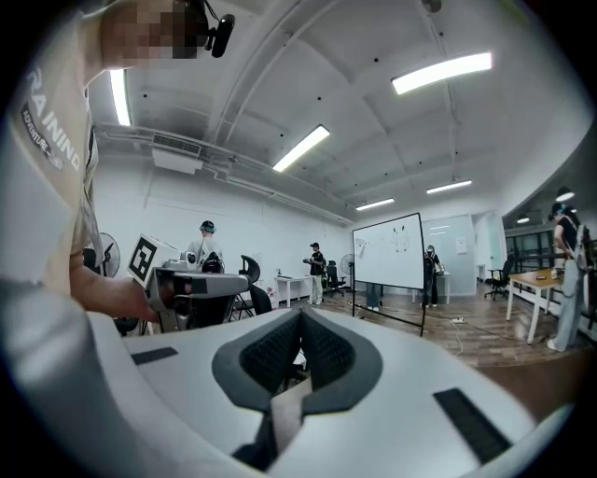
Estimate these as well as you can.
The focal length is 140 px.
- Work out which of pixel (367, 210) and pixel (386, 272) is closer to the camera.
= pixel (386, 272)
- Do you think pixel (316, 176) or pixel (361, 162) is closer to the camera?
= pixel (361, 162)
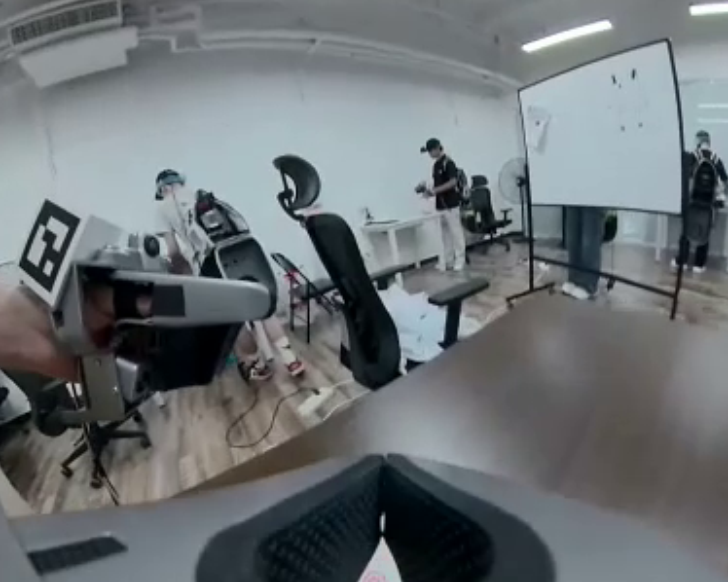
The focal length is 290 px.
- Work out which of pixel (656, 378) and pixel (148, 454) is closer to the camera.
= pixel (656, 378)
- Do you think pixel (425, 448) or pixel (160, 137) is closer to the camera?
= pixel (425, 448)
